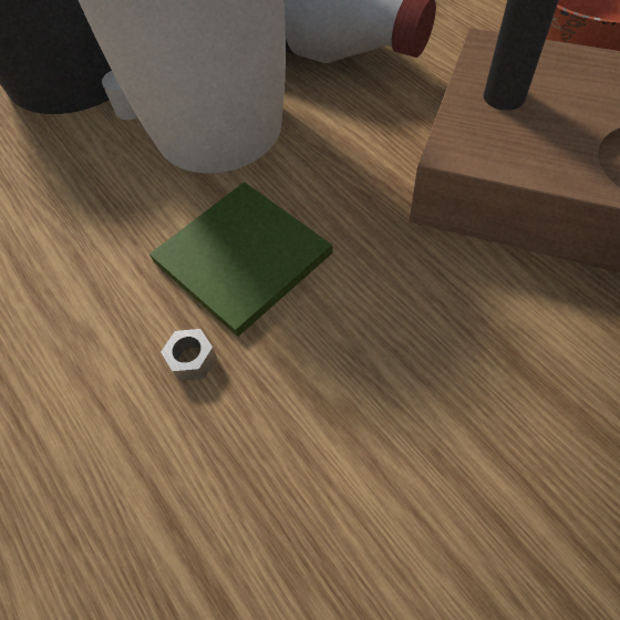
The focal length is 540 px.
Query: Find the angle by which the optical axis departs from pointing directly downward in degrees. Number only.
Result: 31
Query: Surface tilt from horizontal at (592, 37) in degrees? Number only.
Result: 60
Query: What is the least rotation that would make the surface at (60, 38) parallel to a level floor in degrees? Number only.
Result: 89
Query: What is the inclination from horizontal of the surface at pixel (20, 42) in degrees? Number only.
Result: 88
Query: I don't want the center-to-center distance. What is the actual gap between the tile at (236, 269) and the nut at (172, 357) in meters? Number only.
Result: 0.01
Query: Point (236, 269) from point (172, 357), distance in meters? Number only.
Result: 0.05
